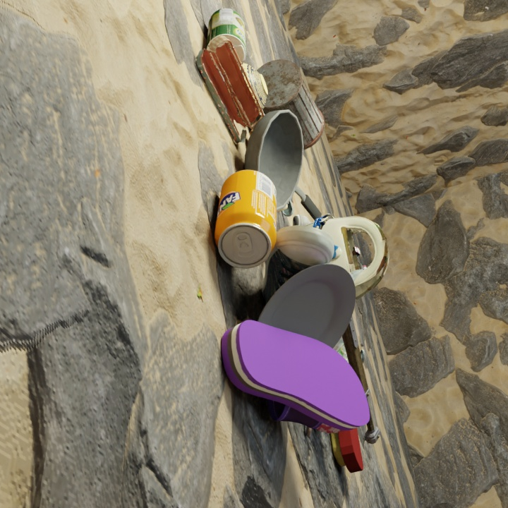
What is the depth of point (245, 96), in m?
1.21
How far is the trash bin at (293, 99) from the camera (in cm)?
150.3
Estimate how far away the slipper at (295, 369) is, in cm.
83.0
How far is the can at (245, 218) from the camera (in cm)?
86.4
